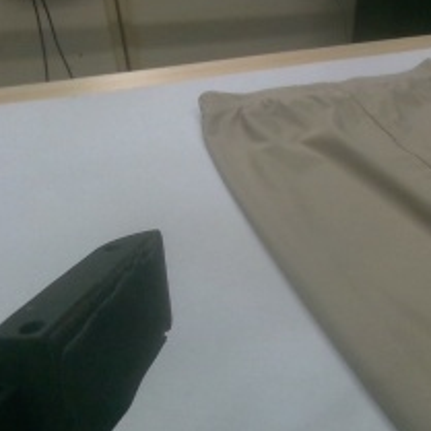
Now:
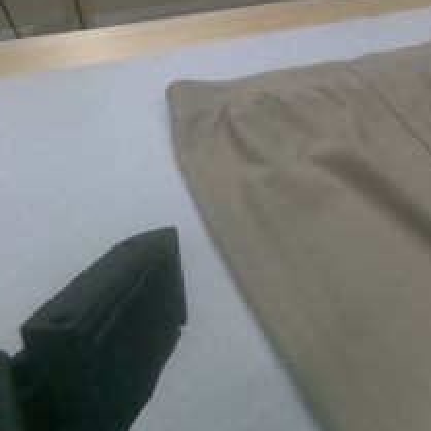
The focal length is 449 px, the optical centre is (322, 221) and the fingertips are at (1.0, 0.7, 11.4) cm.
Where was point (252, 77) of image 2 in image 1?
[263, 91]
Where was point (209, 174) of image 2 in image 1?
[226, 148]
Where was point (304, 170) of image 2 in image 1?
[296, 146]
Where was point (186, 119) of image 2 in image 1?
[211, 115]
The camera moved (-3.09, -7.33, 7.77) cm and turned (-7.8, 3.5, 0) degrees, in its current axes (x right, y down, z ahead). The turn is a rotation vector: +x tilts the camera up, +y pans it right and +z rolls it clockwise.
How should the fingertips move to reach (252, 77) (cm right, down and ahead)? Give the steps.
Same point in image 1: (263, 91)
Lens distortion: small
Corrected for the turn = (263, 91) rotated by (7.8, -3.5, 0) degrees = (231, 20)
Disparity in y = 20 - 77 = -57 px
Pixels from centre = 20 - 221 = -201 px
Depth = (focal length * move down - pixels from centre * move ahead) / disparity = (449 * (-7.33) - (-201) * 7.77) / (-57) = (-3291.17 - (-1561.77)) / (-57) = -1729.4 / (-57) = 30.3 cm
Right of the camera = (x - centre x) * depth / focal length = (252 - 322) * 30.3 / 449 = -4.7 cm
Down from the camera = (y - centre y) * depth / focal length = (77 - 221) * 30.3 / 449 = -9.7 cm
From the fingertips = (right, down, depth) - fingertips = (-4.7, -9.7, 30.3) - (1.0, 0.7, 11.4) = (-5.7, -10.4, 18.9) cm
Is that point where the fingertips would close? no
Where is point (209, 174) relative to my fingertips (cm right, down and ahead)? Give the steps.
Same point in image 1: (226, 148)
Lens distortion: small
Corrected for the turn = (226, 148) rotated by (7.8, -3.5, 0) degrees = (193, 82)
Disparity in y = 82 - 174 = -92 px
Pixels from centre = 82 - 221 = -139 px
Depth = (focal length * move down - pixels from centre * move ahead) / disparity = (449 * (-7.33) - (-139) * 7.77) / (-92) = (-3291.17 - (-1080.03)) / (-92) = -2211.14 / (-92) = 24.0 cm
Right of the camera = (x - centre x) * depth / focal length = (209 - 322) * 24.0 / 449 = -6.0 cm
Down from the camera = (y - centre y) * depth / focal length = (174 - 221) * 24.0 / 449 = -2.5 cm
From the fingertips = (right, down, depth) - fingertips = (-6.0, -2.5, 24.0) - (1.0, 0.7, 11.4) = (-7.0, -3.2, 12.6) cm
Is that point where the fingertips would close? no
